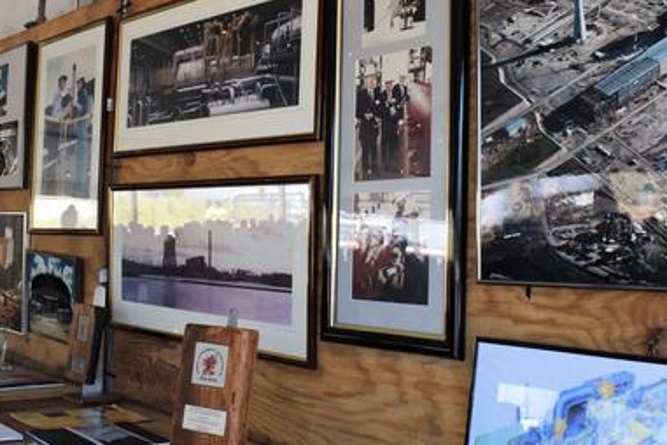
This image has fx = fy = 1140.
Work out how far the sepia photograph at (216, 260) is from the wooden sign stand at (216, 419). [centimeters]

65.5

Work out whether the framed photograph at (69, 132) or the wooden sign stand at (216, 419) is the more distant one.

framed photograph

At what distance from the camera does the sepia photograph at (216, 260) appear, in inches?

94.8

